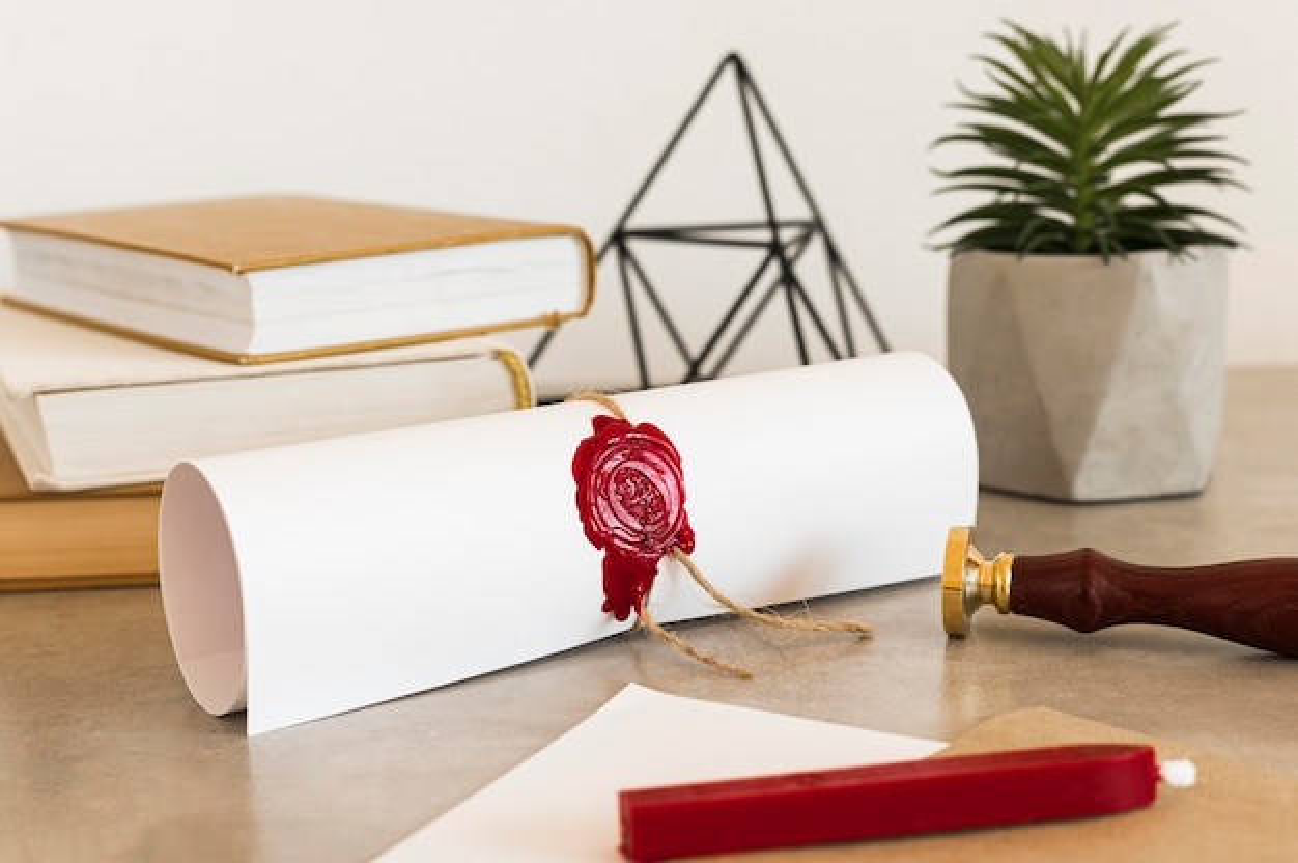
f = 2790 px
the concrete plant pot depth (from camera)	31.8in
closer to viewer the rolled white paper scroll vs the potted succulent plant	The rolled white paper scroll
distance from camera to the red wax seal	26.9in
